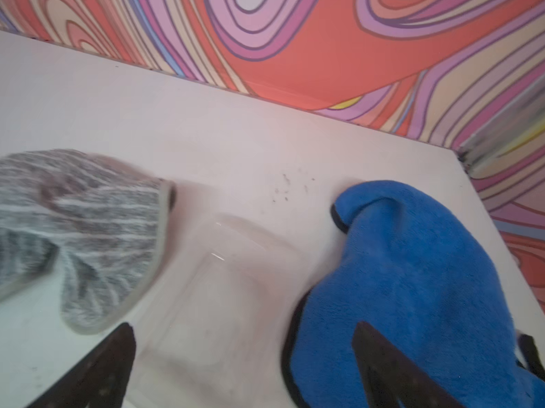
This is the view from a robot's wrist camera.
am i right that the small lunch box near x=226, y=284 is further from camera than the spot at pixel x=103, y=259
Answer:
yes
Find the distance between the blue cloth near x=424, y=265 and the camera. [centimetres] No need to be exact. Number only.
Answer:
23
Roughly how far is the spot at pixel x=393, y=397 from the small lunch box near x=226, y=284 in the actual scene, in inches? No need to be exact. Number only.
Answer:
6
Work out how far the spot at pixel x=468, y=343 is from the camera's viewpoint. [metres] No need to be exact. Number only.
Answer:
0.19
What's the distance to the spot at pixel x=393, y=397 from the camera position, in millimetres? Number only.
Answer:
85
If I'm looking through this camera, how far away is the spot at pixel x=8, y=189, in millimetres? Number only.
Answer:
132
